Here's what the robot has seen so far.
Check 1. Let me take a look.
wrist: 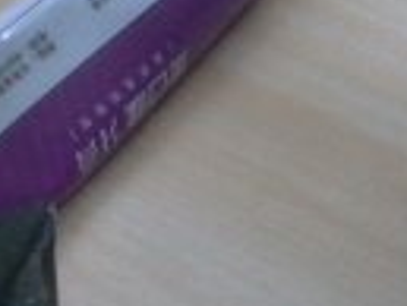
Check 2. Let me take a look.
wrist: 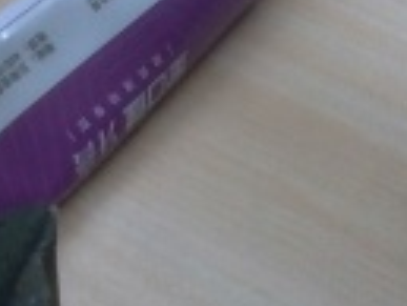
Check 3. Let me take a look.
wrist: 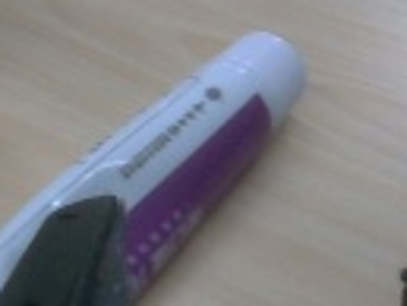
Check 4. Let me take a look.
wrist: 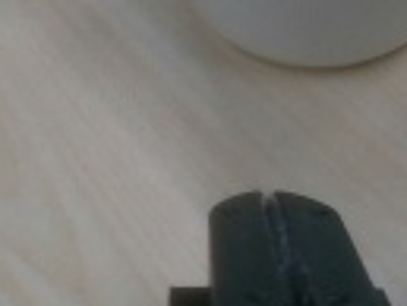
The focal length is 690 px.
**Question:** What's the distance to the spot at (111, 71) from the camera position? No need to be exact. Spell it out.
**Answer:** One hundred eighty-one millimetres

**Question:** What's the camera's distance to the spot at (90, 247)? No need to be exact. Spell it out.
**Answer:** One hundred fifty-three millimetres

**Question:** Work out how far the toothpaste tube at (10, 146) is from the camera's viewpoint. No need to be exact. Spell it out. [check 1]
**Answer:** One hundred thirty-four millimetres

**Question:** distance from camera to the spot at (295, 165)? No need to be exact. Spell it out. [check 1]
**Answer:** One hundred fifty-six millimetres

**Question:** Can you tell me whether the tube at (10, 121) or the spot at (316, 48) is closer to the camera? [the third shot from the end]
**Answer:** The tube at (10, 121)

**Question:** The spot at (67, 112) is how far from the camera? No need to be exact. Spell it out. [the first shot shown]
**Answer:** One hundred forty-two millimetres

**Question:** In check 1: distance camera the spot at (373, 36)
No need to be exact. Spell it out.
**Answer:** One hundred seventy-eight millimetres

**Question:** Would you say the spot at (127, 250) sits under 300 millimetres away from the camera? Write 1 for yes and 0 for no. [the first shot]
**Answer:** 1

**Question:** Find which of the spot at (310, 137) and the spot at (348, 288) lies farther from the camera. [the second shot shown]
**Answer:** The spot at (310, 137)

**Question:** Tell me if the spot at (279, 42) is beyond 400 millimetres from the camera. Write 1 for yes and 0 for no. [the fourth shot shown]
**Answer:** 0

